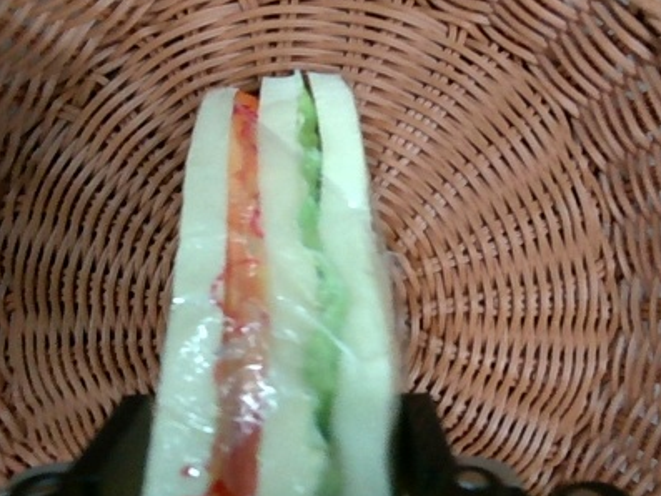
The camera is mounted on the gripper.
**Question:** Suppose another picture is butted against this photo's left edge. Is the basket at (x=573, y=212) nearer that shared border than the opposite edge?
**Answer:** No

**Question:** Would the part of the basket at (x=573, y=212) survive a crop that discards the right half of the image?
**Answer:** No

